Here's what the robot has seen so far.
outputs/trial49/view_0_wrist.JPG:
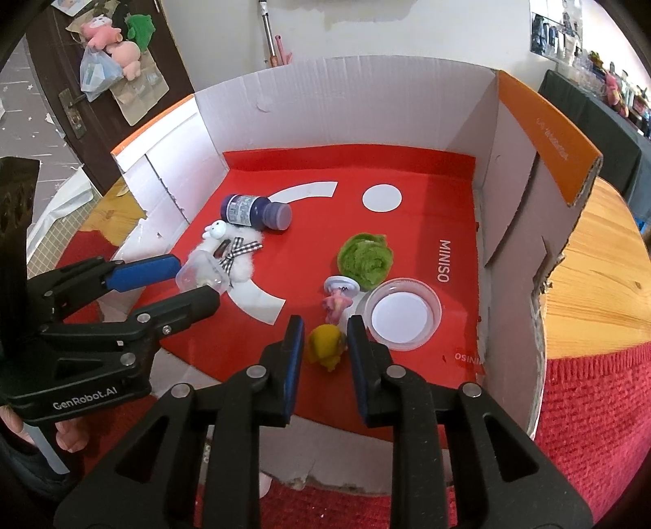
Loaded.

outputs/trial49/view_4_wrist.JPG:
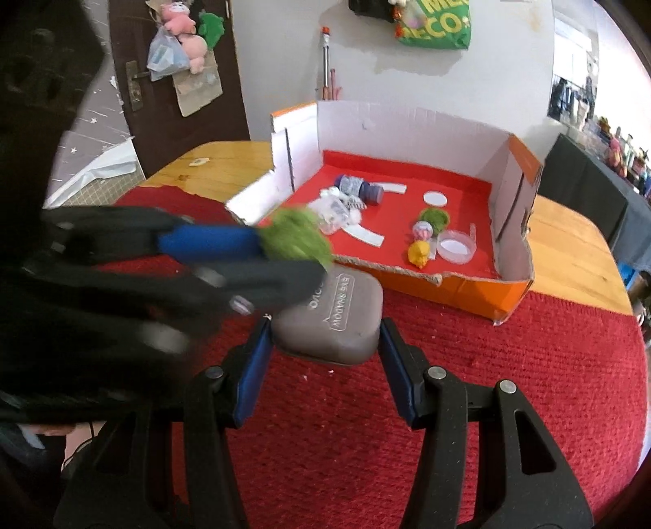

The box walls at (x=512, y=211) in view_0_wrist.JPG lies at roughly 11.0 cm from the camera.
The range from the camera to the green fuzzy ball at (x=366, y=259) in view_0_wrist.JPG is 13.6 cm.
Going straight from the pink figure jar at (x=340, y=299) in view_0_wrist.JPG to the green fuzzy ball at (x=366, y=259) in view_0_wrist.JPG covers 2.6 cm.
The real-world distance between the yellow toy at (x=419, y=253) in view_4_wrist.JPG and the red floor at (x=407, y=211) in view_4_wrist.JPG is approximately 9.5 cm.
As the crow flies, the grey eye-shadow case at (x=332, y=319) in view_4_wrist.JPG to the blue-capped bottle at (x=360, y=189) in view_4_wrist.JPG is 21.3 cm.
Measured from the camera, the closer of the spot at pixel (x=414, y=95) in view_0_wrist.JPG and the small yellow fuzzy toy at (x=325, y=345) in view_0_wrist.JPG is the small yellow fuzzy toy at (x=325, y=345) in view_0_wrist.JPG.
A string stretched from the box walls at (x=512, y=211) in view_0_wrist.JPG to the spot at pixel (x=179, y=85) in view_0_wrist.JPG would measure 161.9 cm.
